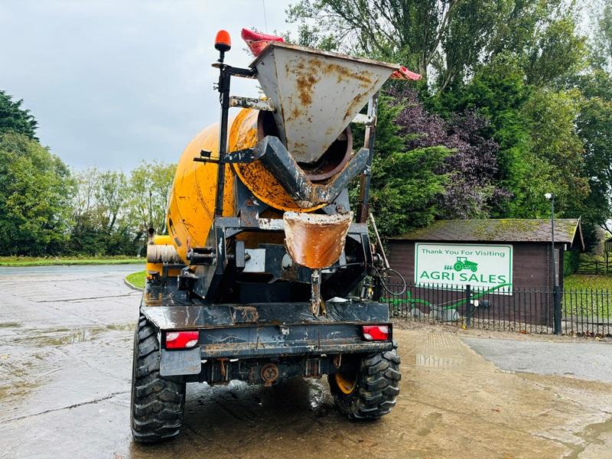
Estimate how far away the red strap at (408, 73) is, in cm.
430.9
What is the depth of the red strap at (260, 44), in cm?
381.4
